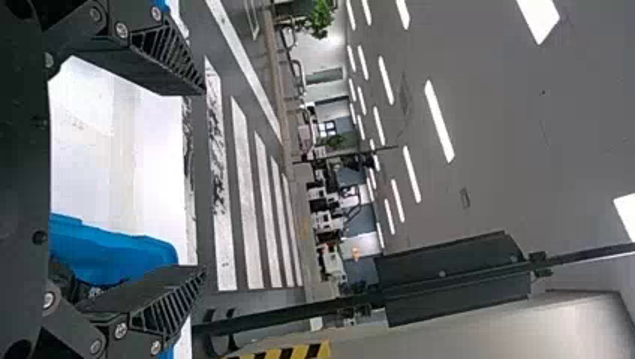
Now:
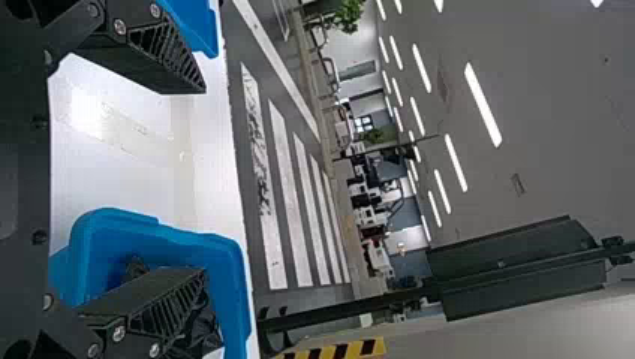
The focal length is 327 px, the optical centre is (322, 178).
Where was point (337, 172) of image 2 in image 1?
[297, 175]
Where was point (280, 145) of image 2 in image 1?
[240, 145]
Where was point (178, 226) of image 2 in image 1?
[108, 227]
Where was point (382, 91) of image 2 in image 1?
[347, 99]
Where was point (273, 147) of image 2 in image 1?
[232, 146]
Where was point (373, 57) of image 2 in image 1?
[341, 64]
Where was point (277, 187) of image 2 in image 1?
[234, 187]
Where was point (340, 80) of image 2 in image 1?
[307, 83]
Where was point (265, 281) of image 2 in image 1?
[214, 282]
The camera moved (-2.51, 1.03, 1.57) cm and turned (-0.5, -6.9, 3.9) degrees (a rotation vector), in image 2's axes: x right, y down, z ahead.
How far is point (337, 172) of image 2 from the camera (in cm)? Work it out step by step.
In image 1: (297, 175)
Lens distortion: small
Corrected for the turn = (297, 175) rotated by (0.5, 6.9, -3.9) degrees = (336, 173)
Disparity in x = 336 − 337 = -1 px, too small to triangulate
Depth by eye ≈ 761.3 cm
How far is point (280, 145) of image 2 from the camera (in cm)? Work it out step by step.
In image 1: (240, 145)
Lens distortion: small
Corrected for the turn = (240, 145) rotated by (0.5, 6.9, -3.9) degrees = (279, 147)
Disparity in y = 147 − 145 = 2 px, too small to triangulate
Depth by eye ≈ 395.5 cm
